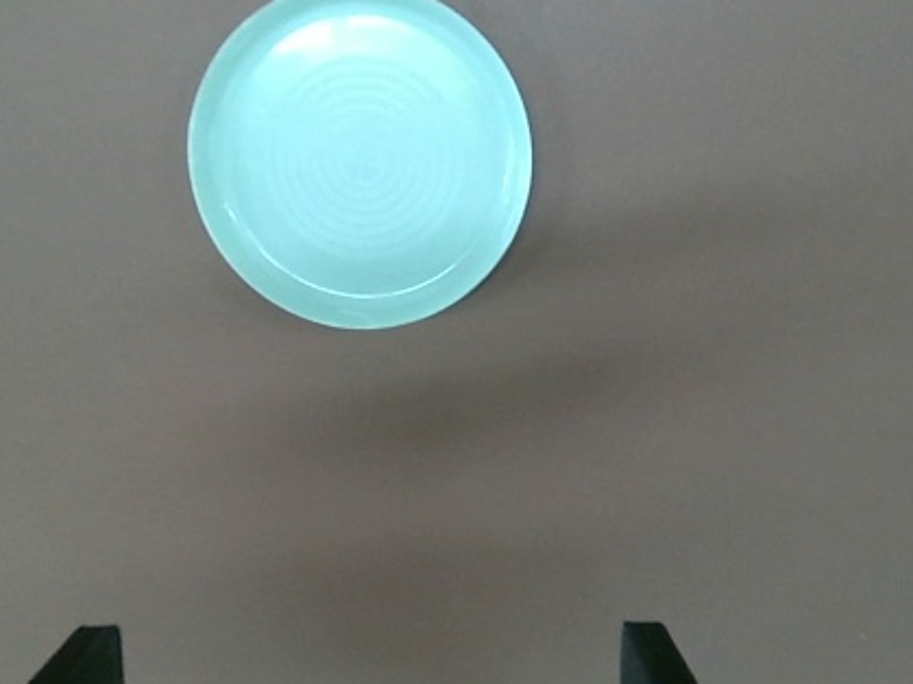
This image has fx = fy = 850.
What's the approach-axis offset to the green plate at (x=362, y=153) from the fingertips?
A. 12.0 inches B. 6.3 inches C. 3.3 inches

A. 12.0 inches

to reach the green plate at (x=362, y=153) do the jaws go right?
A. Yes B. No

B. No

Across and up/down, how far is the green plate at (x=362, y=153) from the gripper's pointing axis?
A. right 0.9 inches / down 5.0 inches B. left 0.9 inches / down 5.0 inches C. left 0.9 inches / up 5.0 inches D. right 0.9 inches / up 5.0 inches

C. left 0.9 inches / up 5.0 inches

